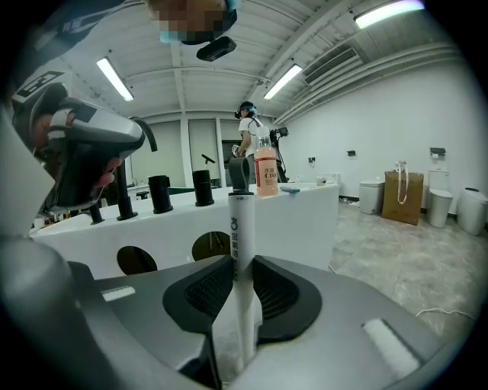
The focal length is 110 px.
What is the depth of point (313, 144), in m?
2.559
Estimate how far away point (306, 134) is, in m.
2.679
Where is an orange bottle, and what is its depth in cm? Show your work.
Pixel: (264, 174)
Edge pixels: (254, 162), (276, 160)
Apparent size = √((276 − 254)² + (162 − 160)²) = 22 px
Actual size ≈ 5.6 cm
Depth = focal length × actual size / apparent size = 110 × 5.6 / 22 = 28.0 cm
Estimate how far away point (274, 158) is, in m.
0.283
